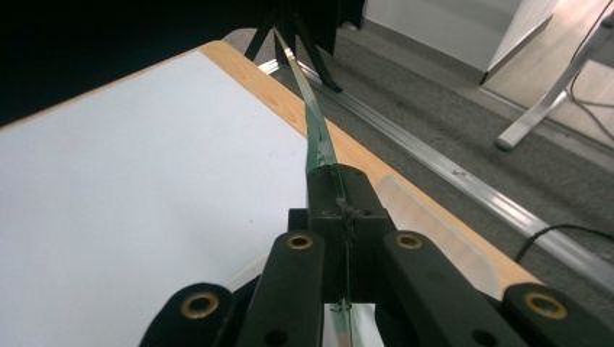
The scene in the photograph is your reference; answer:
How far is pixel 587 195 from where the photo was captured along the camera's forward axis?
1.136 m

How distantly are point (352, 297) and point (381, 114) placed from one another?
139.5 cm

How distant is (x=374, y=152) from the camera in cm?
128.3

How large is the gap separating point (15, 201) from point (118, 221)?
138 millimetres

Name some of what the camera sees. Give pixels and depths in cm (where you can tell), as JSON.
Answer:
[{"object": "packet", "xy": [319, 145]}, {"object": "metal rail", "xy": [465, 174], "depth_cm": 119.9}]

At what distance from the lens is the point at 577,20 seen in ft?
6.096

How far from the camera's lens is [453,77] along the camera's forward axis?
61.43 inches

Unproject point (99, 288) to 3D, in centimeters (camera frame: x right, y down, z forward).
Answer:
(-21.0, 11.7, 31.6)

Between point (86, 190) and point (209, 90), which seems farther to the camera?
point (209, 90)

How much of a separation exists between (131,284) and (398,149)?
3.727 ft

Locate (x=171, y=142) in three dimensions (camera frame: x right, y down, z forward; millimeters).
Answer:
(-186, -42, 434)

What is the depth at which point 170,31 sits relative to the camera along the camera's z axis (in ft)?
3.583

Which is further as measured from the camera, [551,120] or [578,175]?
[551,120]

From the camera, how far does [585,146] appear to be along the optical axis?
4.190 feet

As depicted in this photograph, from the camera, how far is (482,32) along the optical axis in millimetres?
1368

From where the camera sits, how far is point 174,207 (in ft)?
1.221

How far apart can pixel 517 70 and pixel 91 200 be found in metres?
1.880

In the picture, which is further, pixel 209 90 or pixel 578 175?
pixel 578 175
